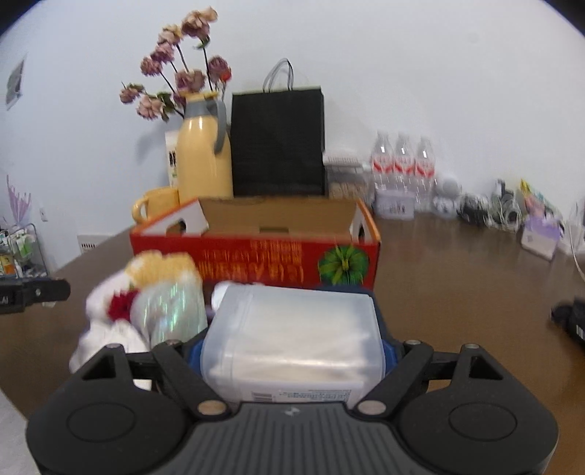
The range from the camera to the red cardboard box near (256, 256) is 12.4 in.
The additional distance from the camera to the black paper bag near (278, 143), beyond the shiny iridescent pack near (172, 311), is 18.8 in.
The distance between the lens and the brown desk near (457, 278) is 14.2 in.
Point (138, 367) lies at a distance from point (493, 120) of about 38.1 in.
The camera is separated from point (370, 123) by 27.1 in.
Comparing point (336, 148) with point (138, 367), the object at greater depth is point (336, 148).
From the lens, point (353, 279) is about 12.3 in away.
